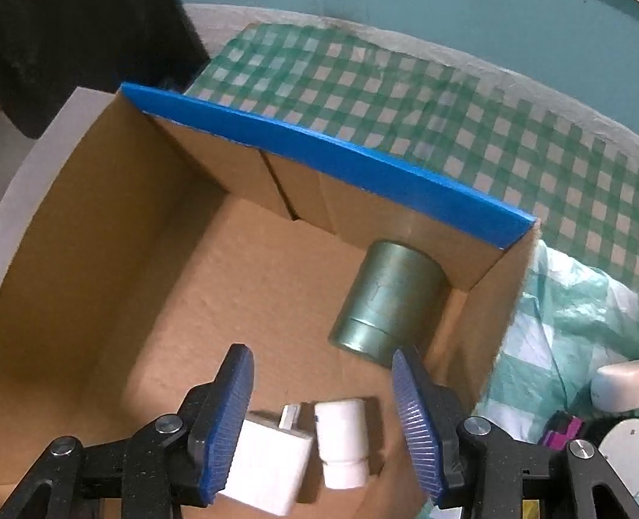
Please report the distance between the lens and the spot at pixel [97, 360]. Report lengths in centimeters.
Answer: Approx. 24.0 cm
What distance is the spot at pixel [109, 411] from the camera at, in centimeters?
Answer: Approx. 22.9 cm
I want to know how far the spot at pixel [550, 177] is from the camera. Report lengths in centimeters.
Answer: Approx. 57.6 cm
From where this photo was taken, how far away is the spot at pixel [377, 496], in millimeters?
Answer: Approx. 163 mm
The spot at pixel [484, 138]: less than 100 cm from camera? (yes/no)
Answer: Yes
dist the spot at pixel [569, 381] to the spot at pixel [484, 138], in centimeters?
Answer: Approx. 54.2 cm
